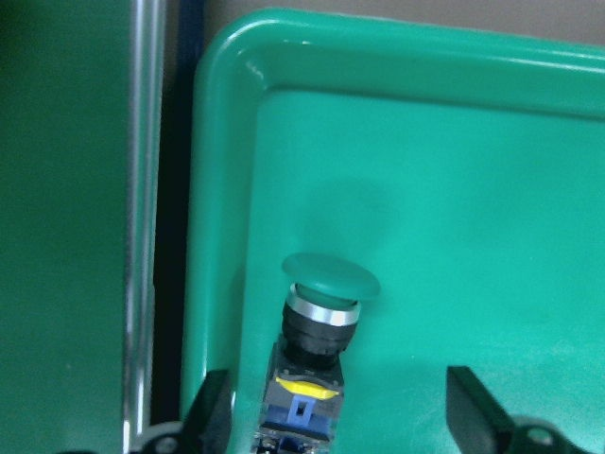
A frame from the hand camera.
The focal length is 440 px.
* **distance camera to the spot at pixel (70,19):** 0.104 metres.
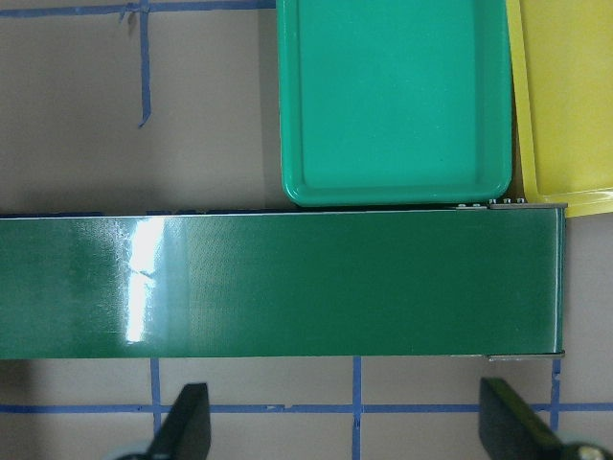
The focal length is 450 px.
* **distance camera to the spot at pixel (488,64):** 0.496 metres.
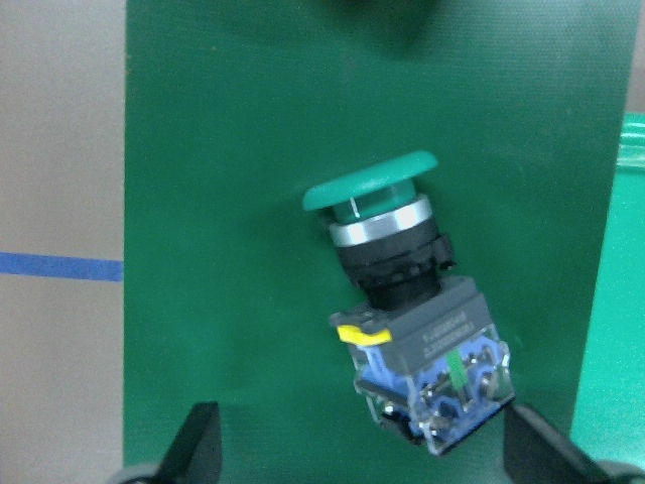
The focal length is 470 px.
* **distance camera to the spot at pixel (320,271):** 0.149 metres.
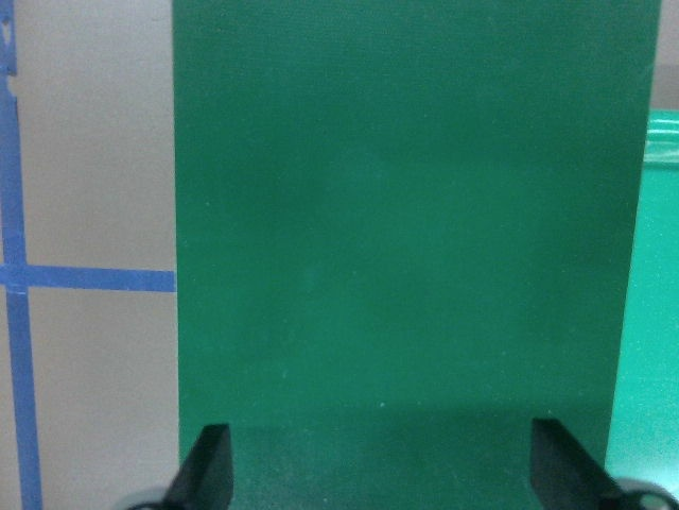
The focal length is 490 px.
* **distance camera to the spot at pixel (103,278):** 0.228 metres.
